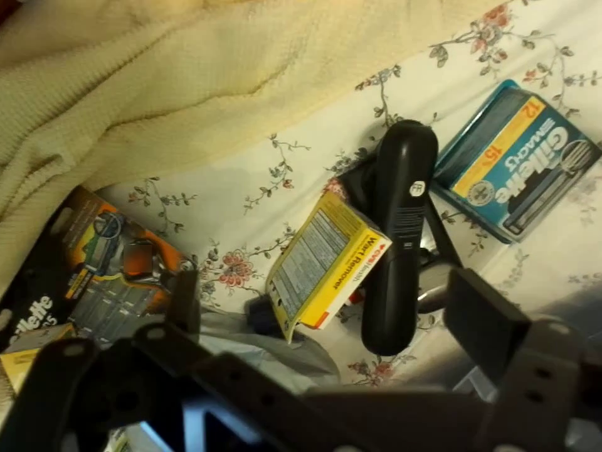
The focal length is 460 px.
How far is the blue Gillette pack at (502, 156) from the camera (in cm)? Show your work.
True span ~ 9.0 cm
Edges: (467, 126), (556, 203)
Span in the image = sqrt((556 - 467)**2 + (203 - 126)**2) = 118 px
Distance = focal length * true span / span in the image = 460 * 9.0 / 118 = 35.1 cm
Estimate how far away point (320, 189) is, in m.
0.40
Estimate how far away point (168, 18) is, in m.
0.32
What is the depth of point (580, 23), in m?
0.34
